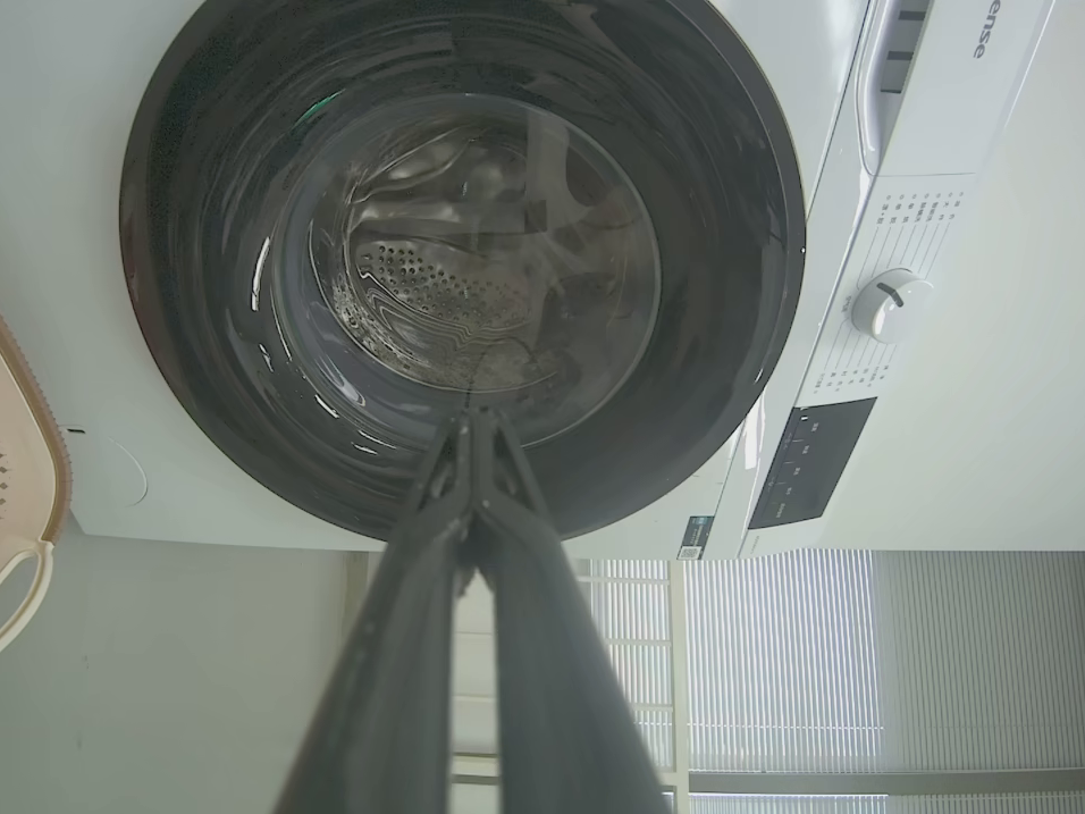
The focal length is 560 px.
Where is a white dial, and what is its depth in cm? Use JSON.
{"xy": [889, 308], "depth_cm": 43.8}
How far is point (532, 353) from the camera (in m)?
0.521
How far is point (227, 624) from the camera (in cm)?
104.4
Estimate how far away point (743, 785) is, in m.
1.777
